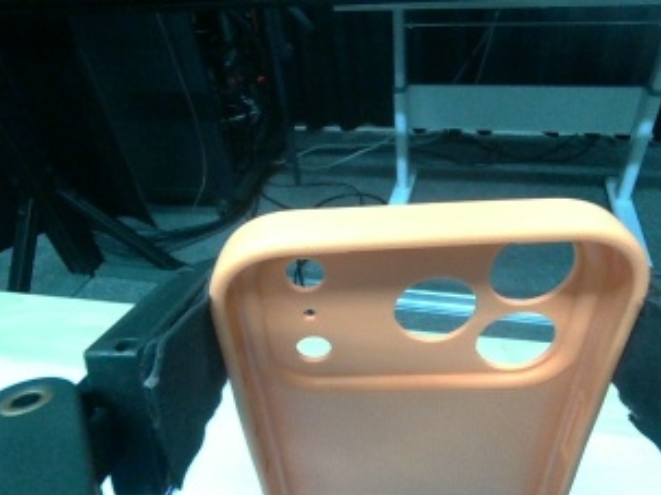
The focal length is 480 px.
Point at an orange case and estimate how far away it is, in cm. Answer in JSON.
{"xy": [402, 432], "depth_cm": 10.0}
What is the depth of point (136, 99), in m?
1.382
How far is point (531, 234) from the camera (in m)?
0.073
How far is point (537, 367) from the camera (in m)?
0.094
